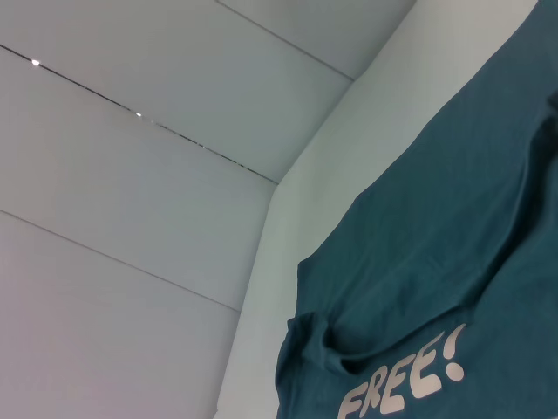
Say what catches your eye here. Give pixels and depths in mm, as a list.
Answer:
- shirt [453, 263]: 462 mm
- pale panelled wall [132, 175]: 1185 mm

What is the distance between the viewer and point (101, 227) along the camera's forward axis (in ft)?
3.57

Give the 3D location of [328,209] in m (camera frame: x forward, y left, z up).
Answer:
(0.873, -0.072, 0.004)

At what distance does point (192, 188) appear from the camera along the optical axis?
1237 millimetres

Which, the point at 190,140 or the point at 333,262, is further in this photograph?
the point at 190,140

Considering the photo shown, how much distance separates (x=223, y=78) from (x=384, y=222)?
62.9cm

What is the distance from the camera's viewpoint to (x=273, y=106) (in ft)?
3.83

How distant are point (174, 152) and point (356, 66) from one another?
1.576 feet

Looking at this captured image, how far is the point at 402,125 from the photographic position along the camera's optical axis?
0.73 meters

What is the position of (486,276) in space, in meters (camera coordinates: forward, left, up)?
(0.404, -0.154, -0.049)

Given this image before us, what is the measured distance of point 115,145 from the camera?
120.5 centimetres

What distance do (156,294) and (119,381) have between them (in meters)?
0.18

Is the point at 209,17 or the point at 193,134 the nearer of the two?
the point at 209,17

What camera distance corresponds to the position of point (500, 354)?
1.192ft

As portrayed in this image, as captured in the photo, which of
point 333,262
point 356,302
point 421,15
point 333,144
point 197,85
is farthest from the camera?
point 197,85

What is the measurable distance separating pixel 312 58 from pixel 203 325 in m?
0.58

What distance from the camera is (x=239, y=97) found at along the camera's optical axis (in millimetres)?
1166

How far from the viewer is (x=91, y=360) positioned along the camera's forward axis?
0.94 m
